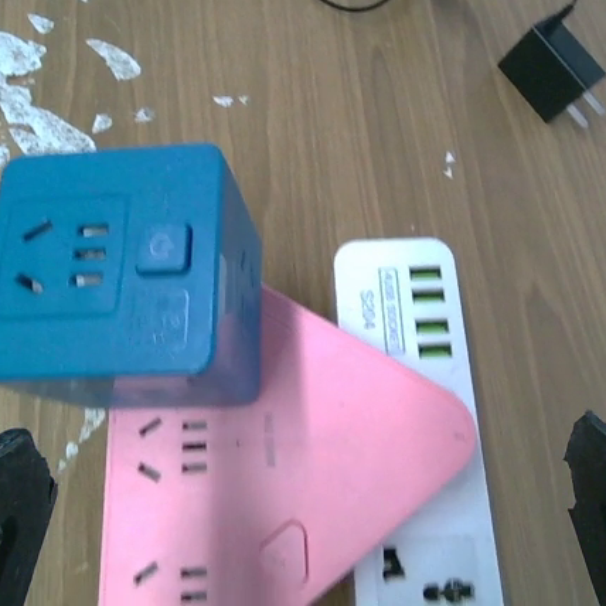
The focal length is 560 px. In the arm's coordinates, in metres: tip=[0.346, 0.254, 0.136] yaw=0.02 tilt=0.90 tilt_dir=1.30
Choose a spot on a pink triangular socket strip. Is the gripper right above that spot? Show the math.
Pink triangular socket strip: pixel (252, 506)
Going straight down, the gripper lands at: (218, 475)
Error right in the image: about 0.011 m
Error up in the image: about -0.008 m
Image right, in the arm's axes = (cos(yaw), sin(yaw)) = (cos(0.02), sin(0.02)) = (1.000, 0.020)
Image up, in the arm's axes = (-sin(yaw), cos(yaw)) = (-0.020, 1.000)
Move = error right * image right + error up * image up = 0.011 * (1.000, 0.020) + (-0.008) * (-0.020, 1.000) = (0.011, -0.008) m
Target = tip + move = (0.346, 0.254) + (0.011, -0.008) = (0.357, 0.246) m
Length of the move = sqrt(0.011^2 + (-0.008)^2) = 0.014 m
Lined up (within 0.02 m)? 0.014 < 0.02, so yes
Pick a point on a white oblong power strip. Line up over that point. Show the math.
White oblong power strip: pixel (397, 286)
Going straight down, the gripper lands at: (218, 475)
Error right in the image: about 0.067 m
Error up in the image: about 0.071 m
Image right, in the arm's axes = (cos(yaw), sin(yaw)) = (cos(0.02), sin(0.02)) = (1.000, 0.020)
Image up, in the arm's axes = (-sin(yaw), cos(yaw)) = (-0.020, 1.000)
Move = error right * image right + error up * image up = 0.067 * (1.000, 0.020) + 0.071 * (-0.020, 1.000) = (0.066, 0.072) m
Target = tip + move = (0.346, 0.254) + (0.066, 0.072) = (0.412, 0.326) m
Length of the move = sqrt(0.066^2 + 0.072^2) = 0.098 m
Lined up before the move (within 0.02 m)? 0.098 >= 0.02, so no
